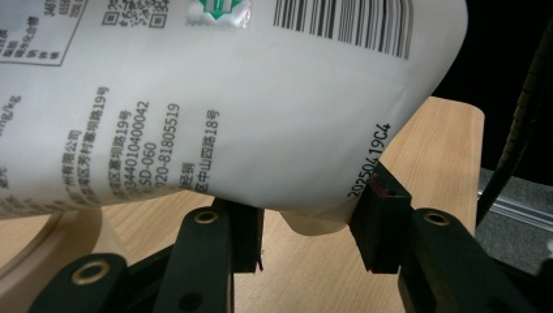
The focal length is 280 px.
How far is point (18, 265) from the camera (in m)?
0.079
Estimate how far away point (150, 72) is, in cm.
7.1
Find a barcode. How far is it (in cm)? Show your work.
Pixel: (369, 24)
Opposite edges: (288, 29), (411, 29)
Apparent size = 411 − 288 = 123 px
Physical size ≈ 2.7 cm
Depth = focal length × physical size ÷ apparent size = 280 × 2.7 ÷ 123 = 6.1 cm
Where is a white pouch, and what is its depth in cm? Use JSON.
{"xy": [236, 101], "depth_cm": 6.0}
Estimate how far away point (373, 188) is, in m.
0.077
